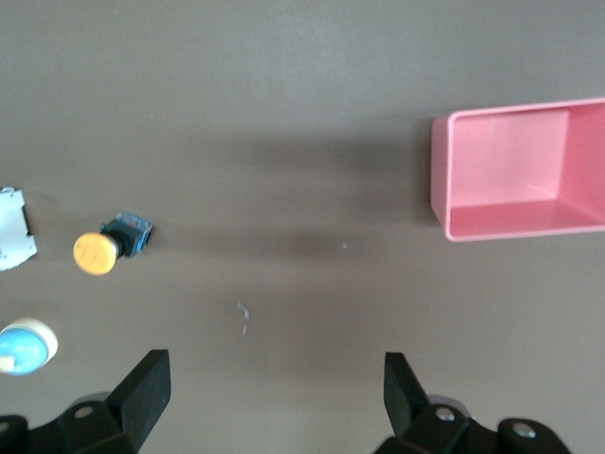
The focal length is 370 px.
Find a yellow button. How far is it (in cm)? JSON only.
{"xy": [95, 250], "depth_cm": 32.5}
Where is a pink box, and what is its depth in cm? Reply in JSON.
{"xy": [517, 170], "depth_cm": 36.5}
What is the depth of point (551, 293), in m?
0.411
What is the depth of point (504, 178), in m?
0.368
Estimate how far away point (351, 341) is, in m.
0.441
